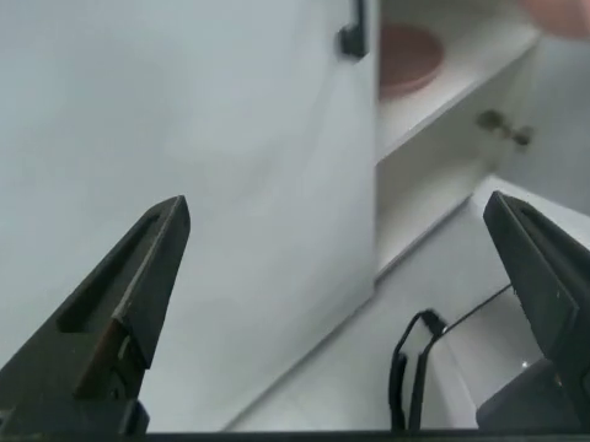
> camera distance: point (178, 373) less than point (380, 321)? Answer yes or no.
yes
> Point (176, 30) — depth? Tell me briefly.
Looking through the camera, point (176, 30) is about 20.2 centimeters away.
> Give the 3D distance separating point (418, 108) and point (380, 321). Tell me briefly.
Point (380, 321) lies at a distance from point (418, 108) of about 41.4 centimeters.
